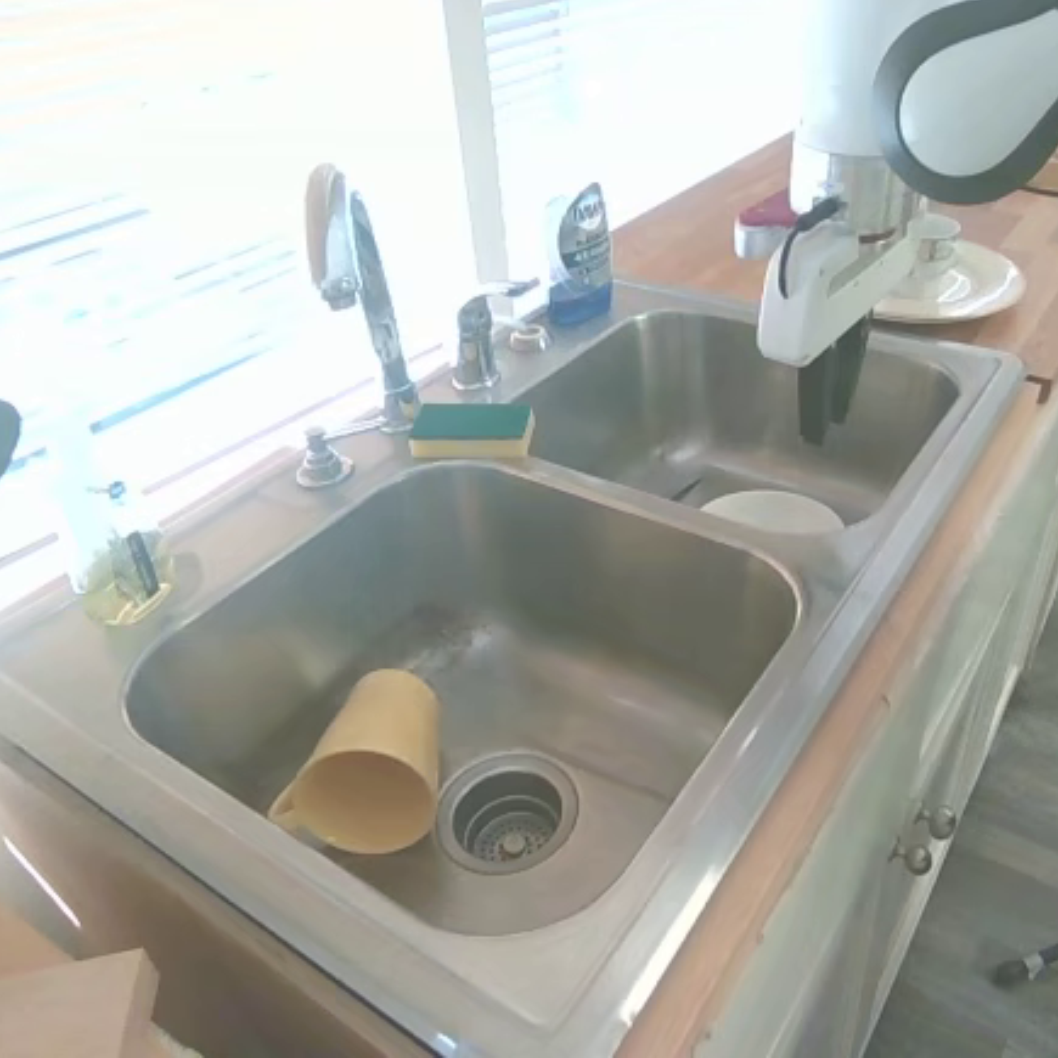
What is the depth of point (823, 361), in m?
0.675
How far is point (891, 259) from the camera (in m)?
0.704
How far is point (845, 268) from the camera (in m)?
0.639
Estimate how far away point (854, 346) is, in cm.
73.0
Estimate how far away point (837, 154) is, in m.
0.608
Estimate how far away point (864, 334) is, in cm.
72.7
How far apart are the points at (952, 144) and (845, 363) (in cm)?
27.2
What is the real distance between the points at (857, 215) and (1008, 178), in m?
0.136
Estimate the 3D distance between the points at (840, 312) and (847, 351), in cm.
9.1
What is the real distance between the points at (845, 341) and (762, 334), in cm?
13.3
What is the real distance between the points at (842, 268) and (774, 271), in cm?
5.8
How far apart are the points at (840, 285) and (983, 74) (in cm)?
19.1
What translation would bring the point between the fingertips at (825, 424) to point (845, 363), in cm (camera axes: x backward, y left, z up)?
0.9, -1.3, 4.7
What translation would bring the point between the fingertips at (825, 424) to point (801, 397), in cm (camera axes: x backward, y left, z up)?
4.2, 2.6, 1.8
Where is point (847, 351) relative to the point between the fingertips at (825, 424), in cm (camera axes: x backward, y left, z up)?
1.5, -1.4, 5.5
